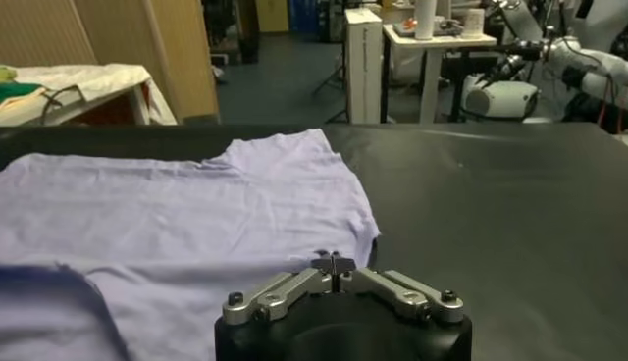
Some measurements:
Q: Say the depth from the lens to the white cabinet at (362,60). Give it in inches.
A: The depth is 46in.
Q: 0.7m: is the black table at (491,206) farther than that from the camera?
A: No
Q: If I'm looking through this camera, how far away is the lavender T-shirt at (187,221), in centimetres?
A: Close to 36cm.
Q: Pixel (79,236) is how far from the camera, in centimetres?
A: About 35cm.
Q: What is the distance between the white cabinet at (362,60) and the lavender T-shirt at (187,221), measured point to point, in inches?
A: Straight line: 39in.
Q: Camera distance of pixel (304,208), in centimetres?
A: About 37cm.
